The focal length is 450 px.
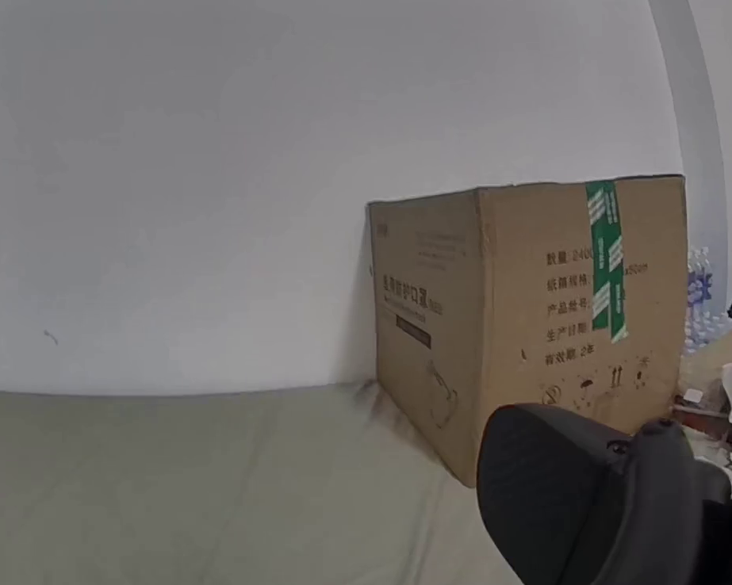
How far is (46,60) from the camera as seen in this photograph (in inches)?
36.51

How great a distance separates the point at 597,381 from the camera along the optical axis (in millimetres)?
793

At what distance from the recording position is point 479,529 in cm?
63.6

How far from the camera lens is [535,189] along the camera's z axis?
702 millimetres

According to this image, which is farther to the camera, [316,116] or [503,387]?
[316,116]

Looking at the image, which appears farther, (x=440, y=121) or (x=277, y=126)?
(x=440, y=121)

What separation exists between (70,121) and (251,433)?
960mm

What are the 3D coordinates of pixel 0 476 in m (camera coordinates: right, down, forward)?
(-0.635, 0.393, 0.618)

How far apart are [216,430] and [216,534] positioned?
38.1 cm

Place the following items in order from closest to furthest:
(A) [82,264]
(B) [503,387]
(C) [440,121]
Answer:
(B) [503,387] < (A) [82,264] < (C) [440,121]

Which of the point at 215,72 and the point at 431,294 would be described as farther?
the point at 215,72

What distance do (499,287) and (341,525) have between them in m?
0.43

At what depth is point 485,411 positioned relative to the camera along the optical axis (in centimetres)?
73.6

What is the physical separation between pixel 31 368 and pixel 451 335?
1.13m

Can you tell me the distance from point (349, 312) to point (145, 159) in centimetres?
71.1

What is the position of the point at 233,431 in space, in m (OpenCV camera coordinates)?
(-0.276, 0.319, 0.963)

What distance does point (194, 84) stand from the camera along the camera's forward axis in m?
1.07

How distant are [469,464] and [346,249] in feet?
2.28

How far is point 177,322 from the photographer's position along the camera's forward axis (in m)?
1.16

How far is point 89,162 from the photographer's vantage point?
102.1 centimetres

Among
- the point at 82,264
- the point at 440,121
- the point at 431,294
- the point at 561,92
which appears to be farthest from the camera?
the point at 561,92

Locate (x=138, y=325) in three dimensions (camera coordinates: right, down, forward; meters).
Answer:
(-0.610, 0.108, 1.128)

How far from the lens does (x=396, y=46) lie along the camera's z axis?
3.996 feet
